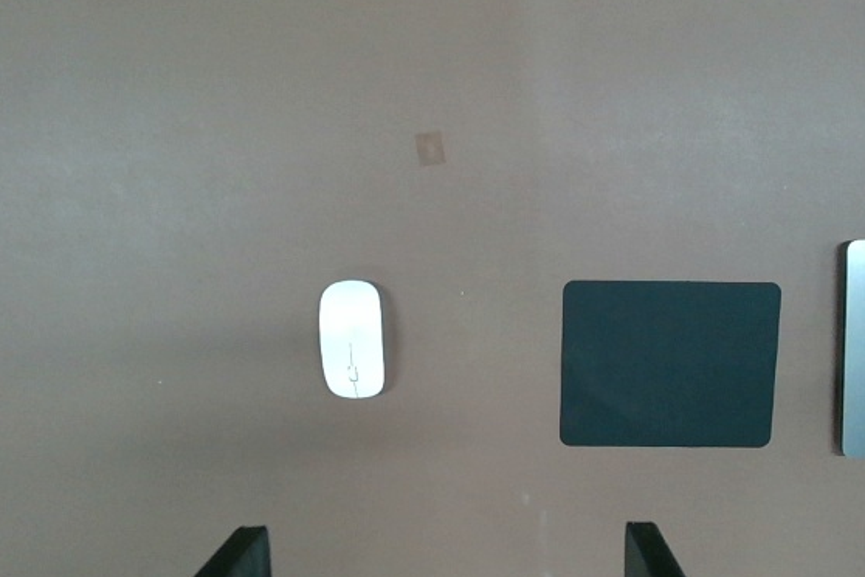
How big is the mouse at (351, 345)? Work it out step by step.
Real size: about 11.3 cm
Endpoints: (351, 279), (351, 397)
Size in the image = 397 - 279 = 118 px
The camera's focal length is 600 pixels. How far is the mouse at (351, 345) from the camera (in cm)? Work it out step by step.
Distance from the camera = focal length * real size / size in the image = 600 * 11.3 / 118 = 57.5 cm
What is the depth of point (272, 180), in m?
0.558
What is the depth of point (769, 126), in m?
0.547
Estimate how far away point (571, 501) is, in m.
0.600
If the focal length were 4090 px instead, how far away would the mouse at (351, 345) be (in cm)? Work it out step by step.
Distance from the camera = focal length * real size / size in the image = 4090 * 11.3 / 118 = 391.7 cm
